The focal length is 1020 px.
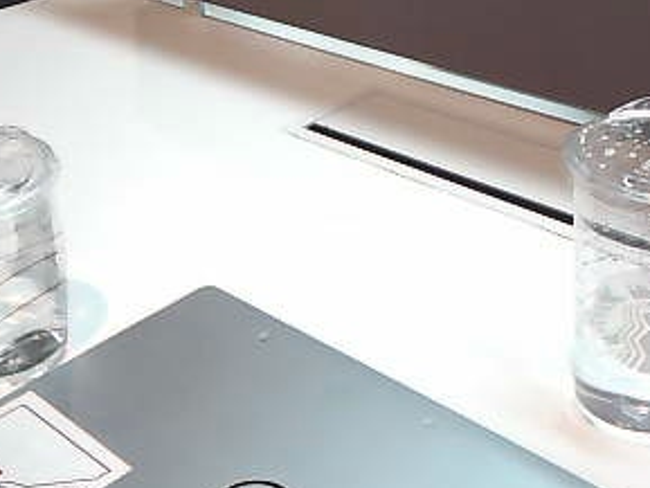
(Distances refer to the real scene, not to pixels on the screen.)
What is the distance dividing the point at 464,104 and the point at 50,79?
399 mm

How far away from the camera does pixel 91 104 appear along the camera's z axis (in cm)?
93.0

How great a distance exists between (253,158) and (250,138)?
4.0 cm

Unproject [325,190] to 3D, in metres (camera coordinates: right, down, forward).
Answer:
(0.000, -0.040, 0.760)

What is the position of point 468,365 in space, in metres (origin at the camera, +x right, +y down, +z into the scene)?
(0.080, 0.068, 0.570)

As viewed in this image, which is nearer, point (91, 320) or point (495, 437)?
point (495, 437)

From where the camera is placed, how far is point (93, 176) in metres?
0.80

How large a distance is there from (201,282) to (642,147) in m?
0.30

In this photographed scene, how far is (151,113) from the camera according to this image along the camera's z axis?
35.48 inches

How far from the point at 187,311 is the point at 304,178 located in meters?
0.21

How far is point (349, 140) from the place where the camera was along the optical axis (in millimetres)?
833

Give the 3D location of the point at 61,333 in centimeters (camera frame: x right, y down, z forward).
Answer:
(-15.4, 5.3, 59.4)

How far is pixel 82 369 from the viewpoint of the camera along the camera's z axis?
549 mm

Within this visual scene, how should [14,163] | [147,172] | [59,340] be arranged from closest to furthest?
[14,163] → [59,340] → [147,172]

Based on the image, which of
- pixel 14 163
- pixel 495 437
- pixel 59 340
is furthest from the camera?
pixel 59 340

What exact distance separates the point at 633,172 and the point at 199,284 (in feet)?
1.00

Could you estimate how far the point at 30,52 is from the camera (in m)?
1.05

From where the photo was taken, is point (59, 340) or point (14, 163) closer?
point (14, 163)

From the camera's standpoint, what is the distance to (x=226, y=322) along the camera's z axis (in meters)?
0.58

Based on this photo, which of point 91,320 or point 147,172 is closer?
point 91,320

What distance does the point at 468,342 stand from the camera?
58.7 centimetres

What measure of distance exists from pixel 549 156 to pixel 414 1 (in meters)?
0.20

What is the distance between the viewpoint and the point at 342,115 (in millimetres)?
878
